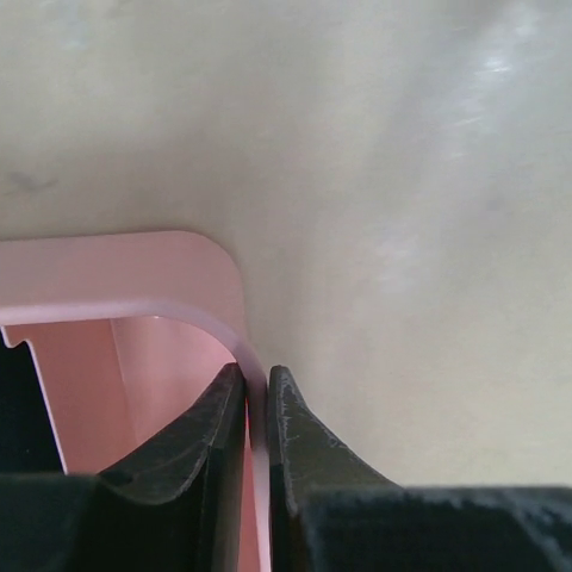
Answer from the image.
the pink tray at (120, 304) horizontal offset from tool tip ... Left by 3.4 centimetres
